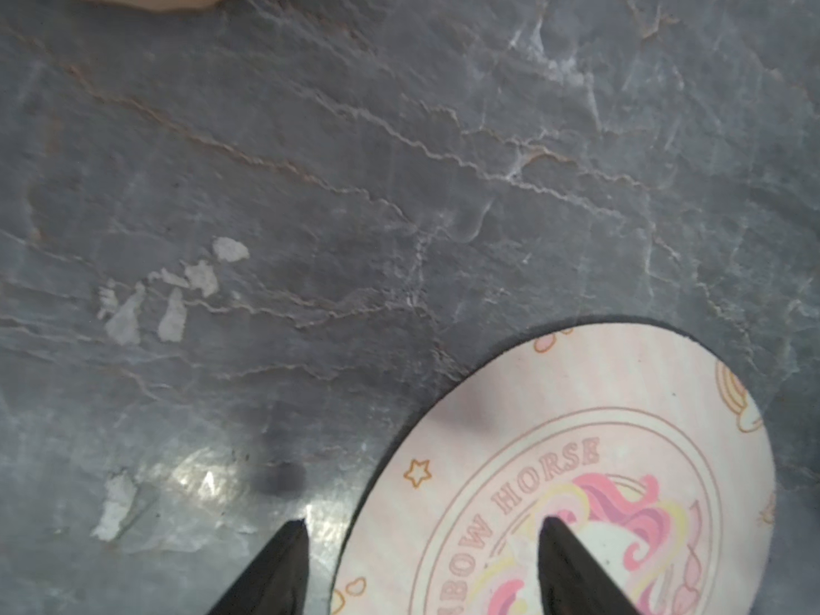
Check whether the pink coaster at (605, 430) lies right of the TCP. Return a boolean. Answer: true
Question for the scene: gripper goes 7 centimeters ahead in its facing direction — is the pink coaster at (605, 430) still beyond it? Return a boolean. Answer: false
